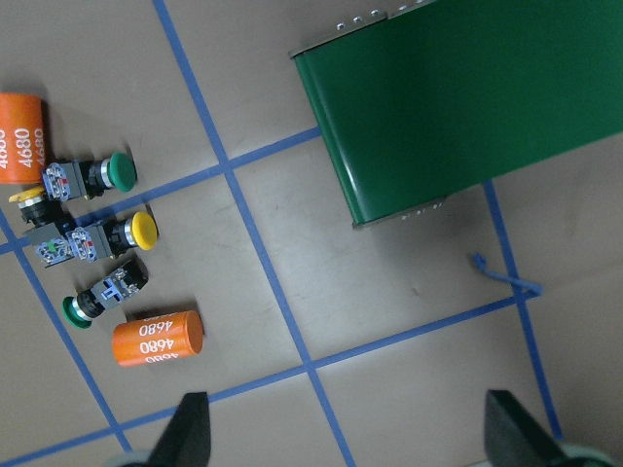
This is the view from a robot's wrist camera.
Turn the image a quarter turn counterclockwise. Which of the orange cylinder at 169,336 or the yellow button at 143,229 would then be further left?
the yellow button
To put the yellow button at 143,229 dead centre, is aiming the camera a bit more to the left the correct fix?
yes
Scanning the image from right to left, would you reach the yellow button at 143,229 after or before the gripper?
after
